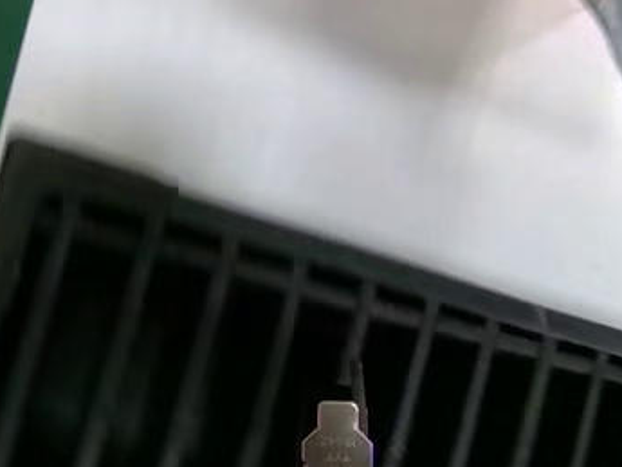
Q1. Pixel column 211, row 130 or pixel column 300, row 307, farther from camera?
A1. Pixel column 211, row 130.

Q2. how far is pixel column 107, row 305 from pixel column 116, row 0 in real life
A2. 22.5 centimetres.

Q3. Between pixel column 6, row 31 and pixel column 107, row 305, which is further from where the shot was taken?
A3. Pixel column 6, row 31.

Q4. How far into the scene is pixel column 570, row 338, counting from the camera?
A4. 38.3 centimetres.

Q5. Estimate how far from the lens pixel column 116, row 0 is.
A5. 46.3 centimetres.

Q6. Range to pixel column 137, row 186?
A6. 31.4 centimetres.

